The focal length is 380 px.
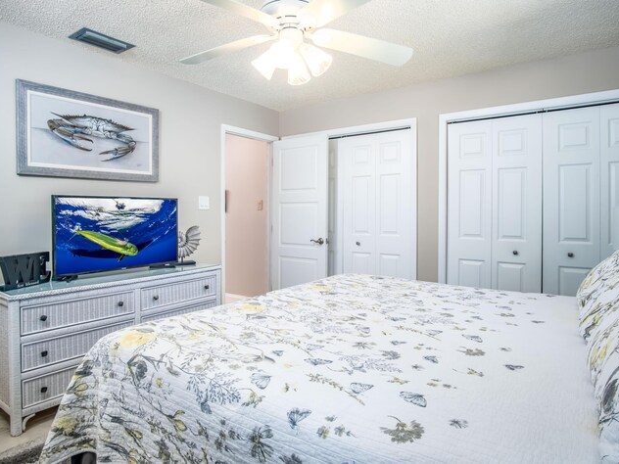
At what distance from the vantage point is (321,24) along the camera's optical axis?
186 centimetres

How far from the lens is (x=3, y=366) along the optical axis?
2141mm

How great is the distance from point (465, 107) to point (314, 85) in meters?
1.39

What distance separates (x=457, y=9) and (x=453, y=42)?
48cm

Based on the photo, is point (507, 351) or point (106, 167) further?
point (106, 167)

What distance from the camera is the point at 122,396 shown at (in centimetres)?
120

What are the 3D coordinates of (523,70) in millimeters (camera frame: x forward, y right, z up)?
(3139, 1753, 1320)

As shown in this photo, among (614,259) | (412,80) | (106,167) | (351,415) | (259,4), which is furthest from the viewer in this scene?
(412,80)

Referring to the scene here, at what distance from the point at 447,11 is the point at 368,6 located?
48 centimetres

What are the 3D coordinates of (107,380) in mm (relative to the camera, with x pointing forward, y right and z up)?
(1261, -665, -488)

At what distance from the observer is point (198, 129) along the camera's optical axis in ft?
12.0

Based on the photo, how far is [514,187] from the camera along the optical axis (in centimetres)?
323

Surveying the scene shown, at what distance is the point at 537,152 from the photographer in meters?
3.13

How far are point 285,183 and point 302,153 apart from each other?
15.9 inches

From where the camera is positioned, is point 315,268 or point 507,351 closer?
point 507,351

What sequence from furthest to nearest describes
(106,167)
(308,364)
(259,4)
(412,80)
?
(412,80)
(106,167)
(259,4)
(308,364)

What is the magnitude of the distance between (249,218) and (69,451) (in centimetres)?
376

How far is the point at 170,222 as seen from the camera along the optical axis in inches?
125

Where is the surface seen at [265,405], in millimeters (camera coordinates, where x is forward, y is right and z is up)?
(912, -104, -414)

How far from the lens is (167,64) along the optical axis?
3119 millimetres

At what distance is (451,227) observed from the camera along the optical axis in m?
3.53

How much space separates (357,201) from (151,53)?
2.29 m

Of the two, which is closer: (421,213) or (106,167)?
(106,167)
